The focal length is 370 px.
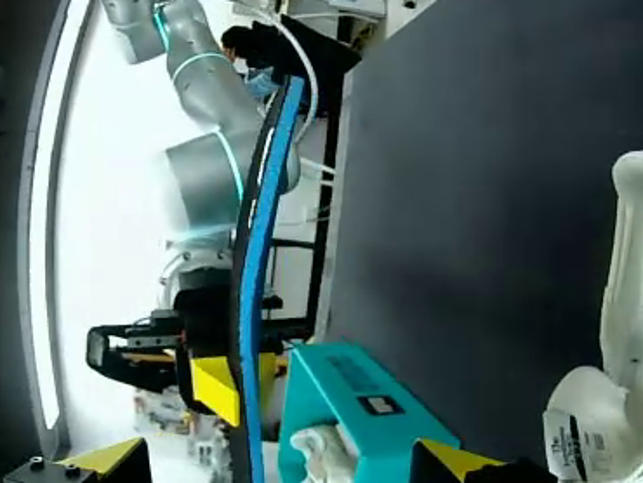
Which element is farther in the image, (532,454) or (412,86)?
(412,86)

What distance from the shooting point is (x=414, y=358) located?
525mm

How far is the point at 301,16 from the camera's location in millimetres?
2757

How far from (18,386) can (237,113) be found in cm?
336.5

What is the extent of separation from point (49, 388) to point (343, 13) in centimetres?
408.9

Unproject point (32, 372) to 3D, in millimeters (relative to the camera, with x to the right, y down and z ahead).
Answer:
(-2411, 997, 2221)

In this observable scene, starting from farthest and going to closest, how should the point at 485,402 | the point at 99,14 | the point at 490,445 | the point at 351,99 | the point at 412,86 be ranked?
1. the point at 99,14
2. the point at 351,99
3. the point at 412,86
4. the point at 485,402
5. the point at 490,445

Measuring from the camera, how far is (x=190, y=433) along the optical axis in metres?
2.970

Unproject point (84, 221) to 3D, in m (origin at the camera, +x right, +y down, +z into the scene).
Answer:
(-1.990, -0.248, 2.664)

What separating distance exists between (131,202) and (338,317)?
253.5cm

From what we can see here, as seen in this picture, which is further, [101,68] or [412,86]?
[101,68]

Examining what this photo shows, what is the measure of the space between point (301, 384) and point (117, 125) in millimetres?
2908

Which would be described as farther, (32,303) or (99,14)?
(99,14)

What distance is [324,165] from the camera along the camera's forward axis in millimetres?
3055

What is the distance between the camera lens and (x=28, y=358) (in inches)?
86.98

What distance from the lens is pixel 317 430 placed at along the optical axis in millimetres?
634

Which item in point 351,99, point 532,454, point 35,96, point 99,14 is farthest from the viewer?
point 99,14

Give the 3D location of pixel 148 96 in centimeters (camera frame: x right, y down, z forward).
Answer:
(-140.7, -129.7, 271.9)

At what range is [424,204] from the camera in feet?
1.825

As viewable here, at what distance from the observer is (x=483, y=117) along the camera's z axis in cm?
43.1

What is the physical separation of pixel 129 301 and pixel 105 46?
2.379 meters

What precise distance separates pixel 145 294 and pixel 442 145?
2892 millimetres

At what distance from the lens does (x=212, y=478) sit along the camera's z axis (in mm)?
2675
